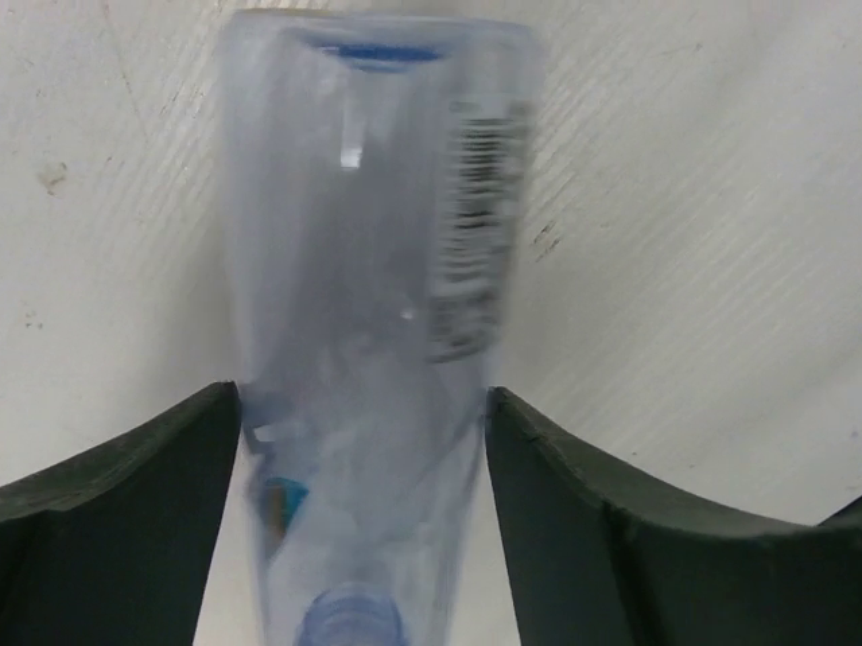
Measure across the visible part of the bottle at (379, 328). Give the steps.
Actual size ≈ 6.9 cm
Edges: (237, 328), (499, 328)
Apparent size = 499 − 237 = 262 px
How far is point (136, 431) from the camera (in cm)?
10.8
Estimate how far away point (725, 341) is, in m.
0.157
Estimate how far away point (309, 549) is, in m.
0.172
